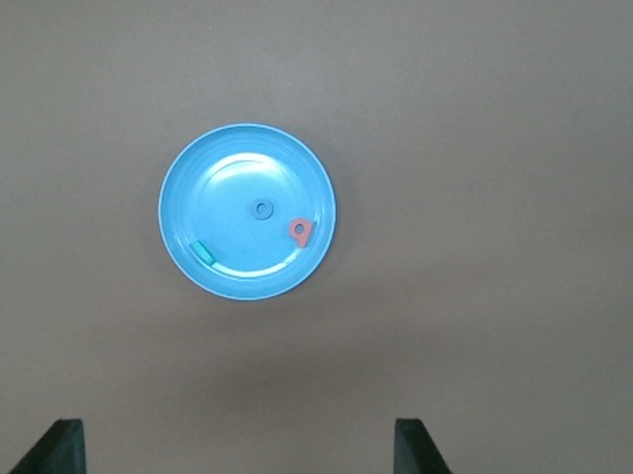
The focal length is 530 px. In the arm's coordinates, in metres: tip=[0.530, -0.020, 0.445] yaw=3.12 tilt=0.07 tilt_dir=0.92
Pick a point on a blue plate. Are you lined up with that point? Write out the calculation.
Blue plate: at (247, 205)
Where the gripper would land: (281, 230)
Error right in the image ≈ -0.037 m
Error up in the image ≈ 0.029 m
Image right, in the arm's axes = (cos(yaw), sin(yaw)) = (cos(3.12), sin(3.12)) = (-1.000, 0.022)
Image up, in the arm's axes = (-sin(yaw), cos(yaw)) = (-0.022, -1.000)
Move = error right × image right + error up × image up = -0.037 × (-1.000, 0.022) + 0.029 × (-0.022, -1.000) = (0.036, -0.030) m
New position = tip + move = (0.530, -0.020) + (0.036, -0.030) = (0.566, -0.050) m
Distance to move = √(0.036² + (-0.030)²) = 0.047 m
Lined up (within 0.02 m)? 0.047 ≥ 0.02, so no
